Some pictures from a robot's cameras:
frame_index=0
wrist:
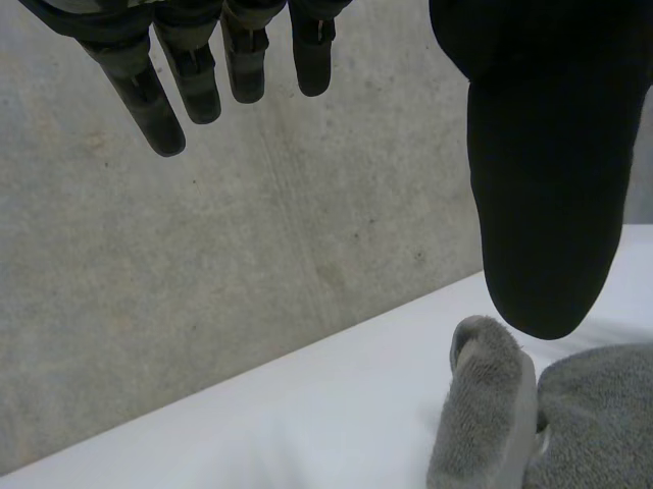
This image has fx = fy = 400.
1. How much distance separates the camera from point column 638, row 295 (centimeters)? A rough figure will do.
56 centimeters
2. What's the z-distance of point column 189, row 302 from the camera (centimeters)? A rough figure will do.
62 centimeters
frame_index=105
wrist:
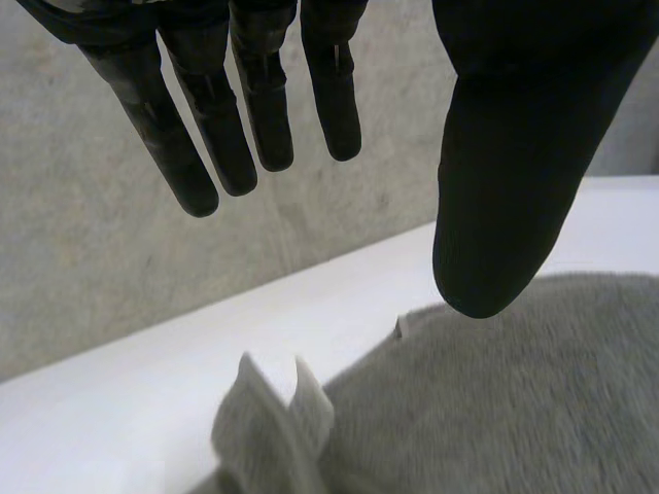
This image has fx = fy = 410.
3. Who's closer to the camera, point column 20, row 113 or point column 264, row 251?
Point column 20, row 113
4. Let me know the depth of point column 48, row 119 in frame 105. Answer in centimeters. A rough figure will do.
55 centimeters
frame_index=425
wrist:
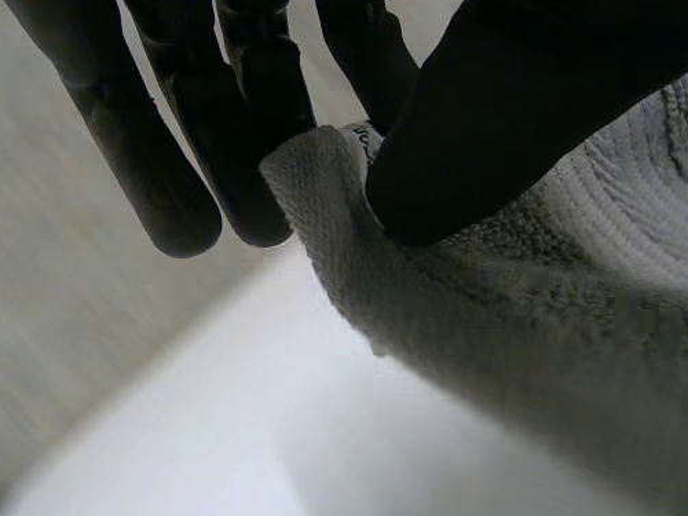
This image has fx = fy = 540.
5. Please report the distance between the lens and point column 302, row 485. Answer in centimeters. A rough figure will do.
30 centimeters
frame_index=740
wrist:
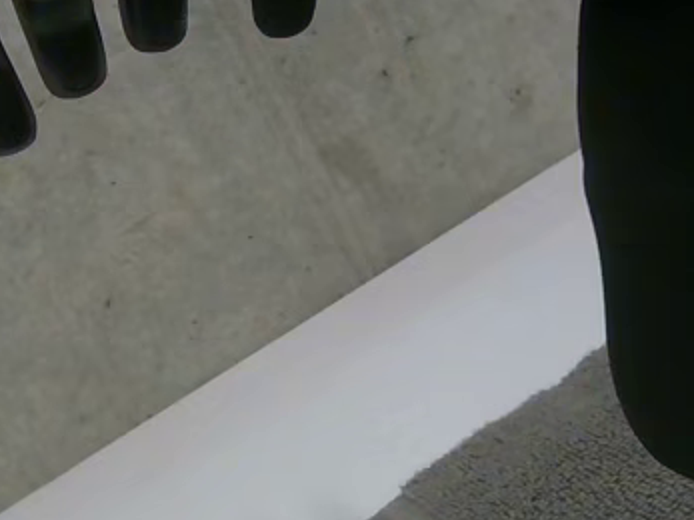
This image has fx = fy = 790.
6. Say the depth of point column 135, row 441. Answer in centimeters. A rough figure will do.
60 centimeters
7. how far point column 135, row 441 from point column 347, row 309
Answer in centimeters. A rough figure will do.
20 centimeters
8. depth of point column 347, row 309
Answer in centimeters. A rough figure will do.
66 centimeters
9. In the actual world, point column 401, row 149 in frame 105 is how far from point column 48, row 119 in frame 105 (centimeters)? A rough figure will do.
57 centimeters
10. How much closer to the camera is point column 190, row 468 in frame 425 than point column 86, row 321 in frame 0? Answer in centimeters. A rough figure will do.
19 centimeters
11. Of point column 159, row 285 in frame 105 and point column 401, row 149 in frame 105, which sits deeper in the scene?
Point column 401, row 149 in frame 105
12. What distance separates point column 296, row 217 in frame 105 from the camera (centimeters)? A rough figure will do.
71 centimeters
